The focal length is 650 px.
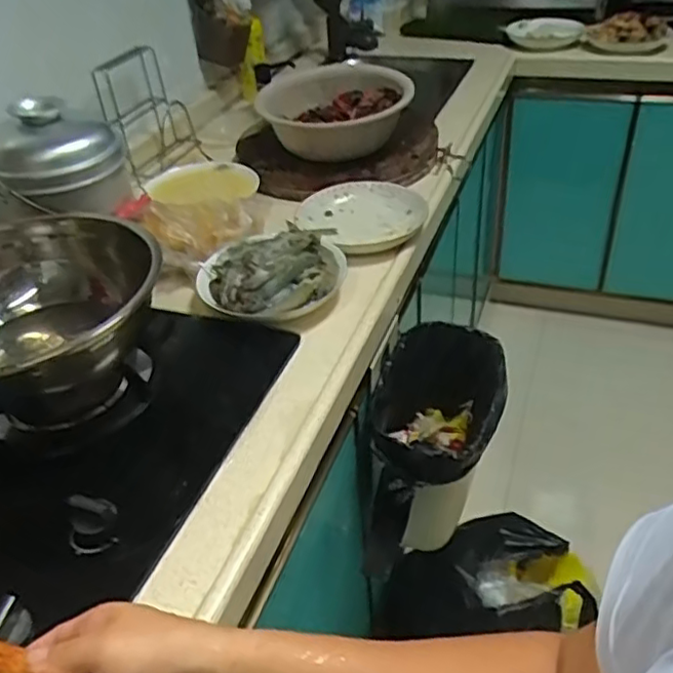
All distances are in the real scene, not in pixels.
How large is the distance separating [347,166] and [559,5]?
1.085 meters

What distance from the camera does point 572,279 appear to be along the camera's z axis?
100.31 inches

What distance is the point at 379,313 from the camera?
2.838 ft

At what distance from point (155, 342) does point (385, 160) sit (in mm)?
519

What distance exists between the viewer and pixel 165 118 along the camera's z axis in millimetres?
1265

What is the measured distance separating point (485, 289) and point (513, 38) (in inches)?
29.93

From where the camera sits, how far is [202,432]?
2.810 ft

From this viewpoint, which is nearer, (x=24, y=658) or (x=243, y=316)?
(x=24, y=658)

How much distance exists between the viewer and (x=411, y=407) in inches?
42.60

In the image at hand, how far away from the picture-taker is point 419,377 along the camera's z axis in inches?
41.43

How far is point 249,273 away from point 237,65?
807mm

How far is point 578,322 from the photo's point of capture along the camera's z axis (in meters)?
2.133

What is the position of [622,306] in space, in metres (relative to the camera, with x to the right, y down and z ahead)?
(0.895, -0.095, 2.028)

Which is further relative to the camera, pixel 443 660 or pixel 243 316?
pixel 243 316

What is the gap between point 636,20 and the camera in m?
1.573

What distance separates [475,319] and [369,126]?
4.351 feet

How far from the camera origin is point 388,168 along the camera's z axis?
1.104m

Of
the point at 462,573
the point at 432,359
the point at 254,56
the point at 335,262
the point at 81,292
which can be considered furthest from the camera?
the point at 254,56

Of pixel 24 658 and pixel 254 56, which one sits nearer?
pixel 24 658

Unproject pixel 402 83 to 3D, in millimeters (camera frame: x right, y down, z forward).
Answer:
(116, -442, 1131)

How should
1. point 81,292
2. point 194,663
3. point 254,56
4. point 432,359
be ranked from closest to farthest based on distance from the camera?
point 194,663 < point 81,292 < point 432,359 < point 254,56

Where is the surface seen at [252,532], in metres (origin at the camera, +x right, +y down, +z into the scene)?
(-0.076, 0.178, 0.586)

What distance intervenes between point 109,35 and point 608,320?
5.538ft
